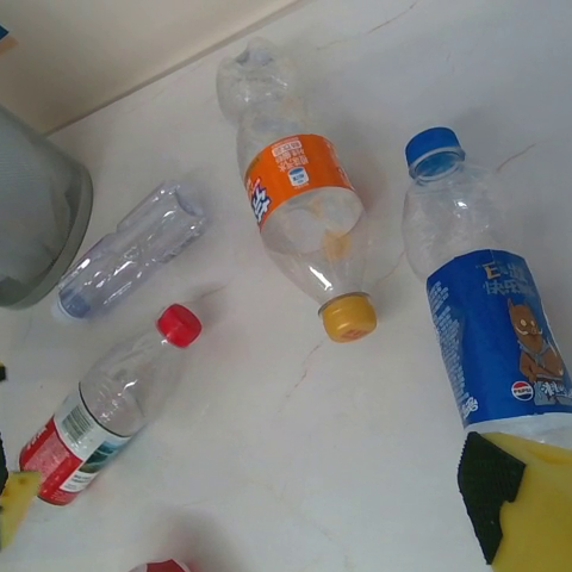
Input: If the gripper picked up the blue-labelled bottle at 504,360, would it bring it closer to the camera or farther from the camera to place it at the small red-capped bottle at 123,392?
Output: farther
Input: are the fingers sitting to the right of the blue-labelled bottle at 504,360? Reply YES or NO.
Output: NO
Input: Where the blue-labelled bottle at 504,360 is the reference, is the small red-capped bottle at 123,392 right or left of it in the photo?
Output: left
